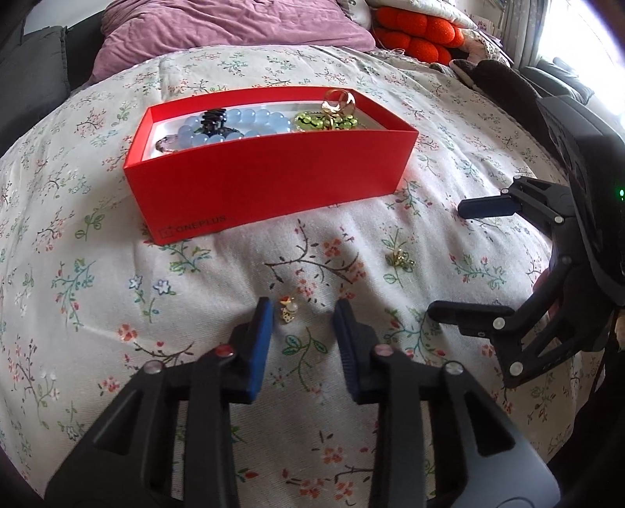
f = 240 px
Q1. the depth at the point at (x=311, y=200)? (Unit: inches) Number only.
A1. 5.9

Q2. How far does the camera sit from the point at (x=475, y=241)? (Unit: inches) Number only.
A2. 6.1

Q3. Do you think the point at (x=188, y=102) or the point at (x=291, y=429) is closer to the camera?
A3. point at (x=291, y=429)

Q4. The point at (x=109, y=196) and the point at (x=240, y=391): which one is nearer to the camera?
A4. point at (x=240, y=391)

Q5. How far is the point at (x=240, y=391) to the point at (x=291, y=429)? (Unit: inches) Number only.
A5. 1.6

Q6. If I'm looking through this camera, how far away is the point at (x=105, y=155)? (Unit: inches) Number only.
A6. 6.6

